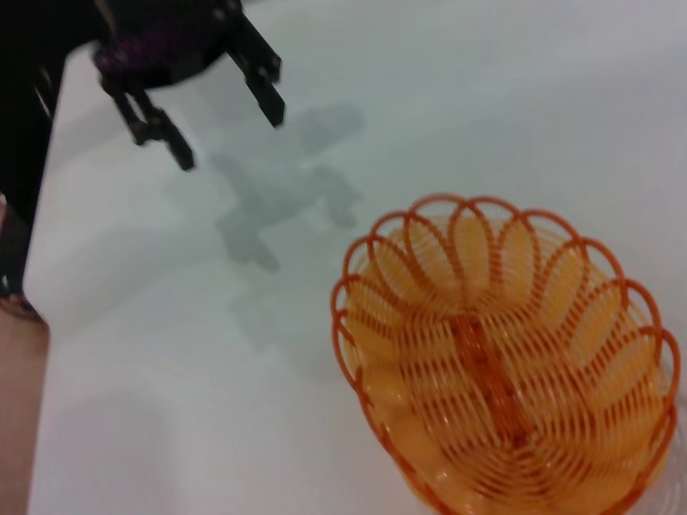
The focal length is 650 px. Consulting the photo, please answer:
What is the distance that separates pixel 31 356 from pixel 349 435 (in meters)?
1.402

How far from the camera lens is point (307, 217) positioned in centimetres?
45.2

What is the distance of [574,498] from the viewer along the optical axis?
0.256 meters

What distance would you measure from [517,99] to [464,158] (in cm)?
8.4

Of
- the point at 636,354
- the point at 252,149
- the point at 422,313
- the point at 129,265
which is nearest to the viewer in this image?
the point at 636,354

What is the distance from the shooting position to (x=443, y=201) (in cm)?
43.9

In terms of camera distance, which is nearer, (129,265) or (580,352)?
(580,352)

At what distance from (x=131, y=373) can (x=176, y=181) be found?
0.594ft

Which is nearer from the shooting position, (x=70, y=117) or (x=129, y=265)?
(x=129, y=265)

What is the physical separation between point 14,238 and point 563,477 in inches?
59.58

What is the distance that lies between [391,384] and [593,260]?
160 mm

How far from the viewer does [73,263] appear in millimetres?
453

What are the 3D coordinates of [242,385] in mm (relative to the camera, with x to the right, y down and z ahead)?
(-60, 69, 357)

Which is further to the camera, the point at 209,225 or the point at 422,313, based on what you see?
the point at 209,225

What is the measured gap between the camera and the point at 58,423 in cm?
35.8

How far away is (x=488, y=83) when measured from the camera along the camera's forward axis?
1.766 feet

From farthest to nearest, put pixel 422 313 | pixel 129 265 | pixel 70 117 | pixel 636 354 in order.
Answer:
pixel 70 117, pixel 129 265, pixel 422 313, pixel 636 354

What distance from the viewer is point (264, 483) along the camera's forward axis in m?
0.314

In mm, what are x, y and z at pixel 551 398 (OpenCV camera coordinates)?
(89, 62, 292)

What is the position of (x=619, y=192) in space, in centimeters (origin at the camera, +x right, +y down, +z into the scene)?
(17.3, -4.3, 42.2)

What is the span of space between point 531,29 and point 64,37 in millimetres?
1124

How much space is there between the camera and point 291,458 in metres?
0.321

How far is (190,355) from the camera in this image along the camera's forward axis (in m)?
0.378
